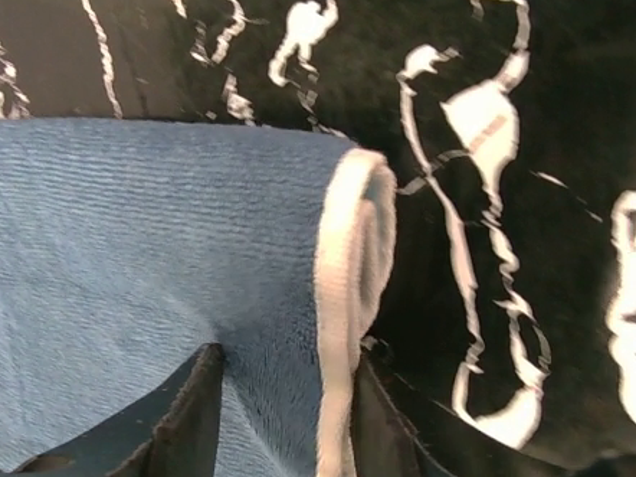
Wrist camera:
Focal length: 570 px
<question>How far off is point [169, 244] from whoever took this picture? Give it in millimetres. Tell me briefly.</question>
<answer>Looks like 136 millimetres.</answer>
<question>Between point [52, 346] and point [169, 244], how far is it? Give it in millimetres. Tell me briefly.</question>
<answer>Looks like 66 millimetres.</answer>
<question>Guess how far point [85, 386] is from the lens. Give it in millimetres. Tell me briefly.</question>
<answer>Around 168 millimetres.</answer>
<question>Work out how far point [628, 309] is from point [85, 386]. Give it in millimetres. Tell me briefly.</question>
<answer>Looks like 149 millimetres.</answer>
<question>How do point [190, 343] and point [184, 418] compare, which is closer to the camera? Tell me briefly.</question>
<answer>Point [184, 418] is in front.</answer>
